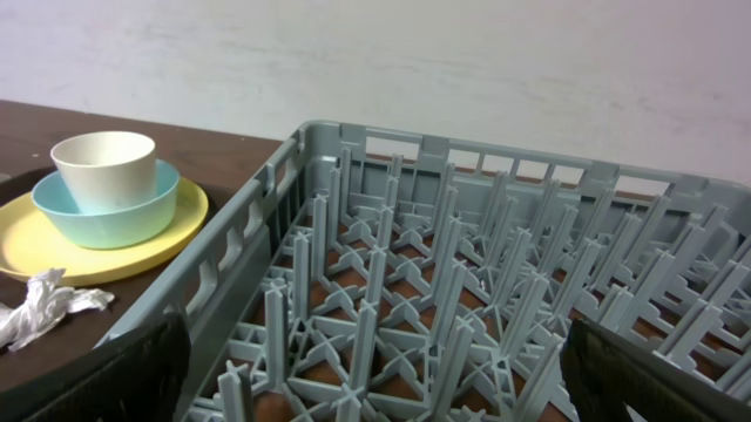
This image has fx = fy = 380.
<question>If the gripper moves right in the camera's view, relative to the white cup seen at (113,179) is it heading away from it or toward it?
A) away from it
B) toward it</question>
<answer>A</answer>
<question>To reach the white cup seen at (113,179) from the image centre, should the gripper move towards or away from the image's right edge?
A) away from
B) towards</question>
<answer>A</answer>
